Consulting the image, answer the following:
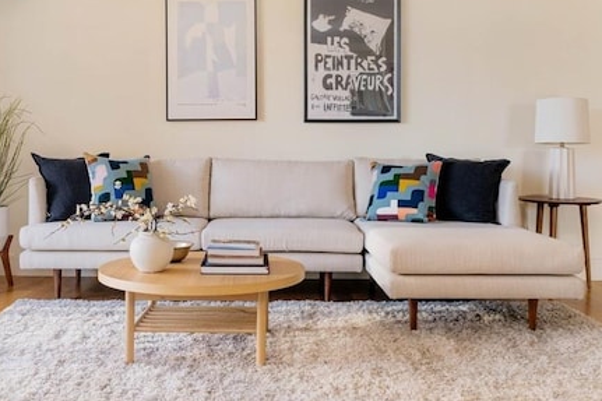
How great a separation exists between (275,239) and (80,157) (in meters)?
1.71

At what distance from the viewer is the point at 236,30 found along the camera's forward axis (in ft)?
13.2

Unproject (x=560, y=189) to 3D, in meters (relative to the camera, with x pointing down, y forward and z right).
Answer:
(-0.08, 3.87, 1.73)

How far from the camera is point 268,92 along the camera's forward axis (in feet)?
13.4

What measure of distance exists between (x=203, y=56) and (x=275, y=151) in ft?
2.91

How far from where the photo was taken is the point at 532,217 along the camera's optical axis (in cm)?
427

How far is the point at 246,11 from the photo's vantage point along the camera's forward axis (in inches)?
158

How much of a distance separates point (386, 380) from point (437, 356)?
15.4 inches

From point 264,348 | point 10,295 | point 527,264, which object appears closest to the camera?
point 264,348

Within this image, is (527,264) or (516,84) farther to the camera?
(516,84)

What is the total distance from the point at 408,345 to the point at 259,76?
7.52ft

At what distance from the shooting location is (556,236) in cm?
424

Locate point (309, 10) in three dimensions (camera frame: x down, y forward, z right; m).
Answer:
(-1.40, 4.03, 0.06)

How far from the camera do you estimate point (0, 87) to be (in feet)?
12.9

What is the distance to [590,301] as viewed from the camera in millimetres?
3638

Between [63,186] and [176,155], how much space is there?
90 centimetres

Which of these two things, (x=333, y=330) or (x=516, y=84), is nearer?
(x=333, y=330)

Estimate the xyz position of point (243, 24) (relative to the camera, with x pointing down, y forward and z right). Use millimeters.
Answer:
(-1301, 4014, -424)

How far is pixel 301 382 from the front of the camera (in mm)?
2168

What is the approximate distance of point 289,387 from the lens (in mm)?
2112

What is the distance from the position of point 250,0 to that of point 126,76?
108cm

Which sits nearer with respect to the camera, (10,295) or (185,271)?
(185,271)

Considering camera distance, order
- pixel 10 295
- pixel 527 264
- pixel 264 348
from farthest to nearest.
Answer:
pixel 10 295, pixel 527 264, pixel 264 348
